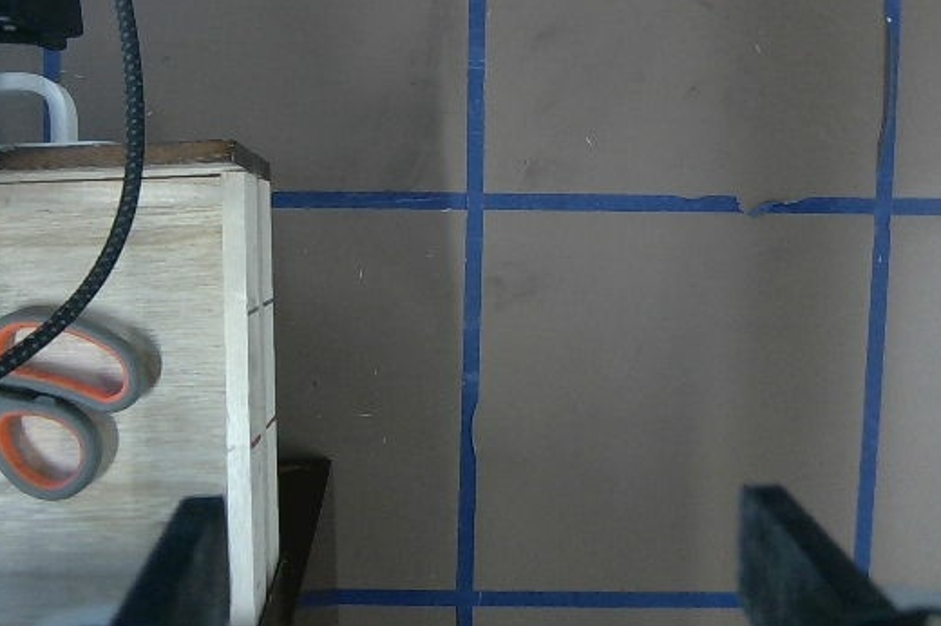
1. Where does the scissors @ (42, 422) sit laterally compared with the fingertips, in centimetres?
17.8 centimetres to the left
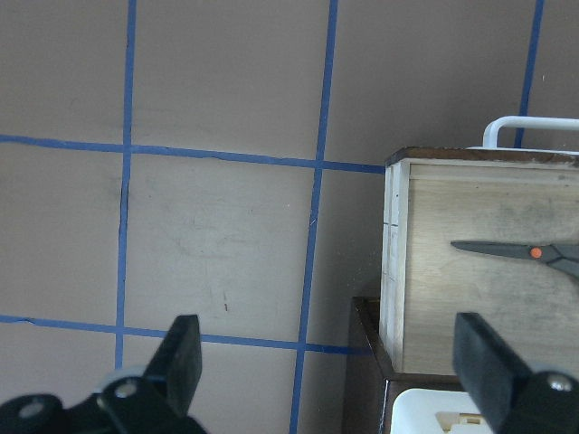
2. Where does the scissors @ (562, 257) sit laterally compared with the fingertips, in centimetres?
23.8 centimetres to the right
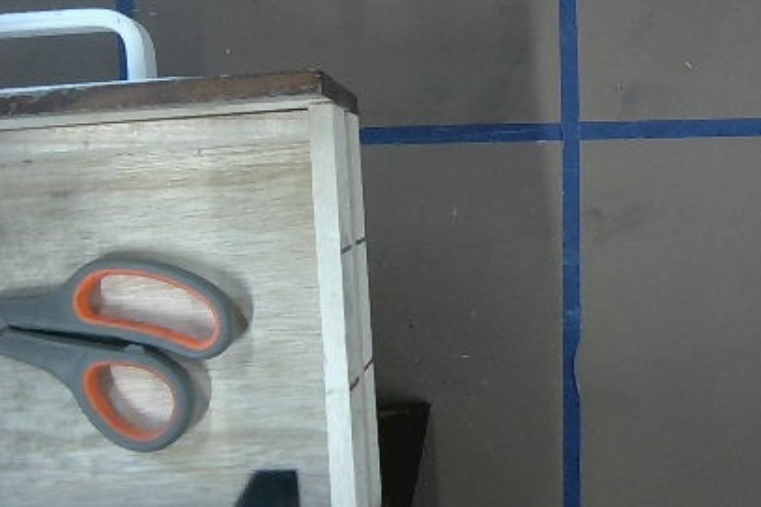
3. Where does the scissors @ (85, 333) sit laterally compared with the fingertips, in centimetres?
18.7 centimetres to the left
